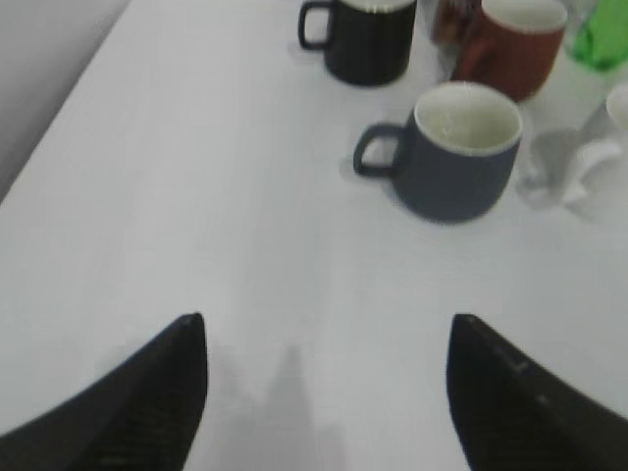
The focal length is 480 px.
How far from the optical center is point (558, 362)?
1.031 ft

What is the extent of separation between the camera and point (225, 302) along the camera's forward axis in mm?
336

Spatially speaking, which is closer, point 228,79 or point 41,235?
point 41,235

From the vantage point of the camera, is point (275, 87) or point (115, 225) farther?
point (275, 87)

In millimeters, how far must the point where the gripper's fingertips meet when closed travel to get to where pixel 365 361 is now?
202

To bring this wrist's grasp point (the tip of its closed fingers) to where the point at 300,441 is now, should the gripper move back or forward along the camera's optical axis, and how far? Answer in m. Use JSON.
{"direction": "forward", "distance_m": 0.162}

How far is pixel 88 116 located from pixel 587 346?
1.478 ft

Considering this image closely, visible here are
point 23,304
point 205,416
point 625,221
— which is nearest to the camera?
point 205,416

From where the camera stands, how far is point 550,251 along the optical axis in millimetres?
369

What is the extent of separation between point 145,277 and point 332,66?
0.28 meters

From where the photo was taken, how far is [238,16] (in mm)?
570

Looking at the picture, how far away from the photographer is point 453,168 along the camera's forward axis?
0.34 meters

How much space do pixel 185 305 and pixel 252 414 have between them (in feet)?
0.29

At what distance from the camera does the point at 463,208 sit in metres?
0.36

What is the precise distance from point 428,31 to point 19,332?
49.9cm

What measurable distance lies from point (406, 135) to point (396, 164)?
0.03 metres

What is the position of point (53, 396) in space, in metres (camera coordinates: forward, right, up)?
(0.295, -0.158, -0.108)

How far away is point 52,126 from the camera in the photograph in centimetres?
44.5

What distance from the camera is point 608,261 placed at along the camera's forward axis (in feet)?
1.20

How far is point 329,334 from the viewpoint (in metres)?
0.32

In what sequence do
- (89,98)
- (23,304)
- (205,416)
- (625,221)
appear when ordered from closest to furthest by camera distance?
(205,416)
(23,304)
(625,221)
(89,98)

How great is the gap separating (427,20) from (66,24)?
15.74 inches

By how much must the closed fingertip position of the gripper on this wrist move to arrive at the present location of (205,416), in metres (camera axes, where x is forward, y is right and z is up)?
(0.170, -0.067, -0.082)

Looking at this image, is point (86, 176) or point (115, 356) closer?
point (115, 356)

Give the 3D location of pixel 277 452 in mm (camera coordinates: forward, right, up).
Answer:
(278, -21, -133)

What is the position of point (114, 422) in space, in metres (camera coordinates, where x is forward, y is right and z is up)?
(0.073, -0.030, -0.030)

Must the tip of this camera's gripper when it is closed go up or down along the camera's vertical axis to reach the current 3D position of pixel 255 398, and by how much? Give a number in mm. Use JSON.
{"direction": "down", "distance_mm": 74}
